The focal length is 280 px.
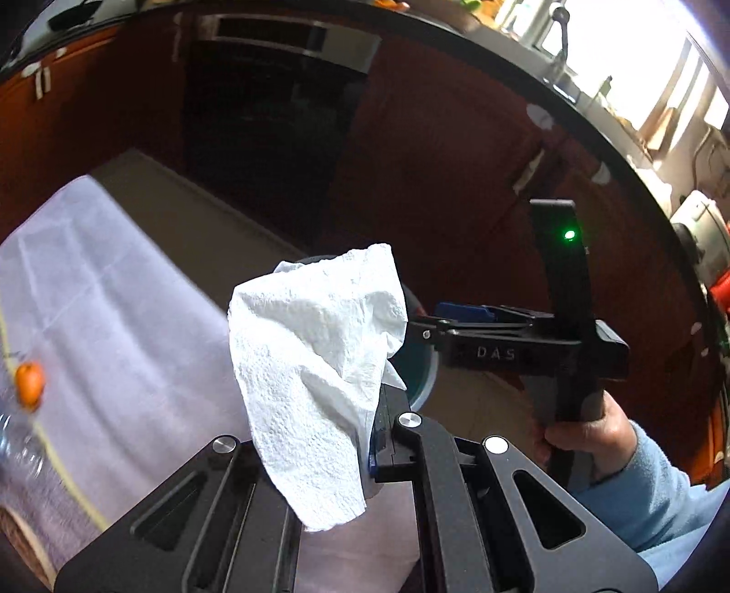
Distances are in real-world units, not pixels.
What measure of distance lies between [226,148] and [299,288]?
83.4 centimetres

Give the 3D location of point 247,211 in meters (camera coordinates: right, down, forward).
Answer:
(-0.365, -0.283, 0.851)

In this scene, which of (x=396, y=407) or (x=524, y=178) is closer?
(x=396, y=407)

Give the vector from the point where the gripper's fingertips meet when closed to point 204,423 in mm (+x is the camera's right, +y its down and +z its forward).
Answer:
(-114, 59, 42)

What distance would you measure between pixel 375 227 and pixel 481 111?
0.371 m

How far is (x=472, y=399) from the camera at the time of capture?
0.798m

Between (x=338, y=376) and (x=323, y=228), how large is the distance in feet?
2.295

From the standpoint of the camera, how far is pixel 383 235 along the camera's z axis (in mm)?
667

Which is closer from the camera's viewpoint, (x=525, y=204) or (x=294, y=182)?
(x=525, y=204)

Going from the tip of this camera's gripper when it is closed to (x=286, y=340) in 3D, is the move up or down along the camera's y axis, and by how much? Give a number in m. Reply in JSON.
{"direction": "up", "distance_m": 0.022}

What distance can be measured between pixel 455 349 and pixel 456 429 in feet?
2.413

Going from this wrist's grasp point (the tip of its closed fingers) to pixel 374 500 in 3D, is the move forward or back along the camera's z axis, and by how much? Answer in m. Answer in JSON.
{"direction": "forward", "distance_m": 0.048}

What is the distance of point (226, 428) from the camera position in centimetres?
17.7

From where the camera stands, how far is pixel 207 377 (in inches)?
7.61

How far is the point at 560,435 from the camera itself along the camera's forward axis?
0.131 m

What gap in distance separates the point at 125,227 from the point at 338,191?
1.618 feet

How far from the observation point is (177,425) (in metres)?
0.163

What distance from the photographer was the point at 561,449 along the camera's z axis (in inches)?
5.27

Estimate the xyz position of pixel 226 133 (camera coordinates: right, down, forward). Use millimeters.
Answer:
(-381, -477, 653)

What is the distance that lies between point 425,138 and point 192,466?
1.819ft

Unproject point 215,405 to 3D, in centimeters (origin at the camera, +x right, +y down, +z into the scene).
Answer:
(-10.8, 8.3, 18.4)

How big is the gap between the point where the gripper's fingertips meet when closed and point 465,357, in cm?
6.1

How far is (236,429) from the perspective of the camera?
0.588 feet

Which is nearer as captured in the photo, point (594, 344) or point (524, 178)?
point (594, 344)

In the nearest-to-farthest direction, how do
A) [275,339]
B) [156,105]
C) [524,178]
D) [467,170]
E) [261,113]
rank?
[275,339], [524,178], [467,170], [261,113], [156,105]

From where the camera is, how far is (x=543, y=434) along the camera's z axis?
14.5 centimetres

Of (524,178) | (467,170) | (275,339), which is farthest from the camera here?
(467,170)
